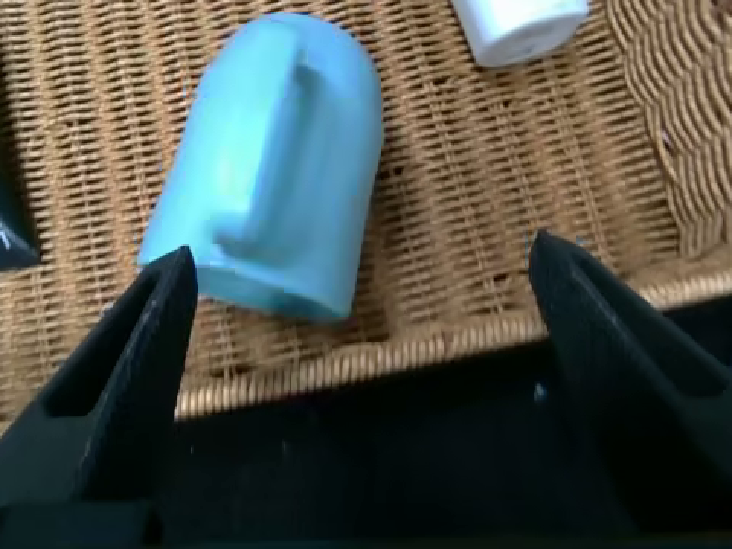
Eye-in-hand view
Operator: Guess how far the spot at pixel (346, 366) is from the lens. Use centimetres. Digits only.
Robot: 16.0
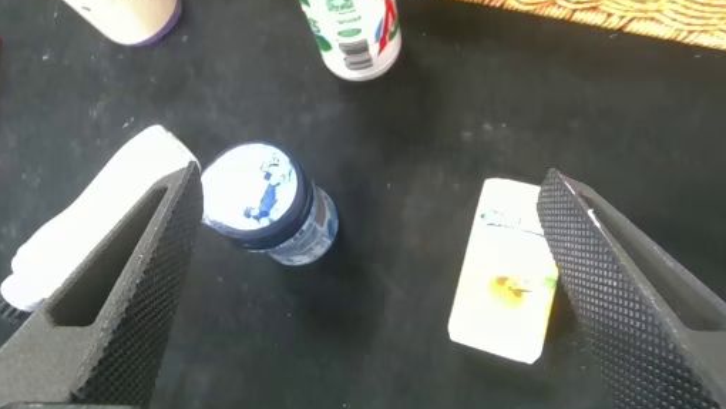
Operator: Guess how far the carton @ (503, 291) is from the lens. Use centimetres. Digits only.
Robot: 21.8
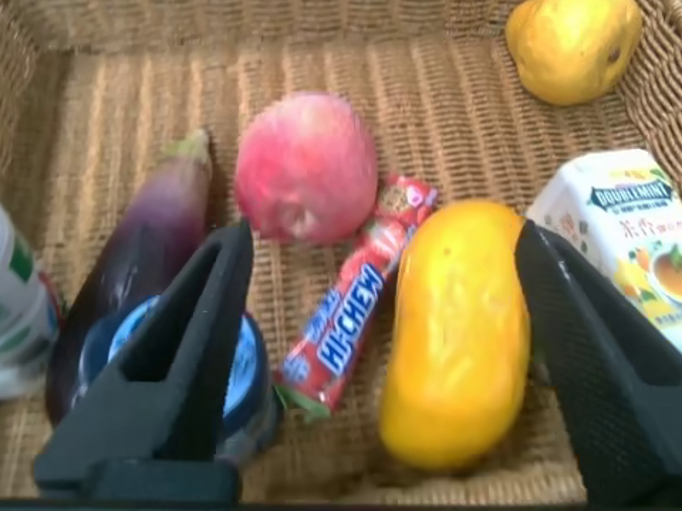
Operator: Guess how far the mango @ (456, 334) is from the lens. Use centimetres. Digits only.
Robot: 17.7
